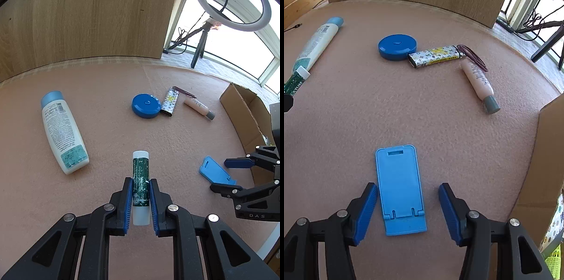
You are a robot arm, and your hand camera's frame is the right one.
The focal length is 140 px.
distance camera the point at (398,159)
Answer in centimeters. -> Approximately 12.3 centimeters
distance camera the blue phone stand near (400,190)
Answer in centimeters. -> Approximately 11.5 centimeters
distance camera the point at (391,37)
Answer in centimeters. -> Approximately 15.7 centimeters
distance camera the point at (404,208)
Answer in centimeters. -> Approximately 11.1 centimeters
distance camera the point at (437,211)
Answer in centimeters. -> Approximately 11.8 centimeters
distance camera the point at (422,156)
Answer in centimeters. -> Approximately 13.0 centimeters
